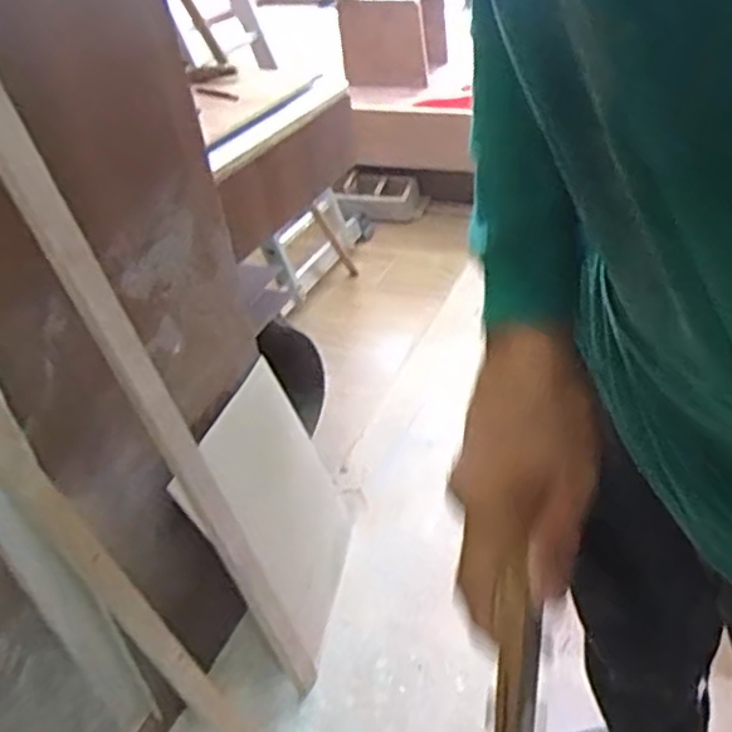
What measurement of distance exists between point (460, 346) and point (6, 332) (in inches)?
51.69

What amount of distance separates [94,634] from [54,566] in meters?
0.11

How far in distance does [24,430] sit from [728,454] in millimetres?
790

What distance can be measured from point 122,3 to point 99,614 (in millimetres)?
777

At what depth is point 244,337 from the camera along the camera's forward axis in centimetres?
133.5

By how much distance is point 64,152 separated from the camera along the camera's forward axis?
0.93 metres

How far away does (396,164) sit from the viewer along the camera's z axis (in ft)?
9.09

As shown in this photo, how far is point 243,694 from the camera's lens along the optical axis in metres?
1.33

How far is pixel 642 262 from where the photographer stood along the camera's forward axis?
13.12 inches

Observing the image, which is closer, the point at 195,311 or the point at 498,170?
the point at 498,170

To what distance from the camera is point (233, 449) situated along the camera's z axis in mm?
1288

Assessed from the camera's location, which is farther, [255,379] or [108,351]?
[255,379]

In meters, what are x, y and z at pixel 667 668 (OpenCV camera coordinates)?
(0.372, 0.368, 0.917)

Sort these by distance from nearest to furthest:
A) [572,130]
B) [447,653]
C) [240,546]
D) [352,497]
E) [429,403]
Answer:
[572,130] < [240,546] < [447,653] < [352,497] < [429,403]

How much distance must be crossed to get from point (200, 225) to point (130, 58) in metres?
0.25

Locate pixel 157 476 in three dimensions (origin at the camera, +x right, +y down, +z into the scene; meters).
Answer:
(-0.290, 0.151, 1.174)

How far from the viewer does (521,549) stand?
39.2 centimetres

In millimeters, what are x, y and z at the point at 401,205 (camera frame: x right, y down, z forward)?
(138, -590, 2693)

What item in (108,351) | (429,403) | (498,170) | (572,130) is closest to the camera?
(572,130)

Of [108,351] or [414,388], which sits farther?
[414,388]

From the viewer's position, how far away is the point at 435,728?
1215 mm

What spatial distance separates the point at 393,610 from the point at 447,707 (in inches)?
8.45

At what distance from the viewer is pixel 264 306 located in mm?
1581
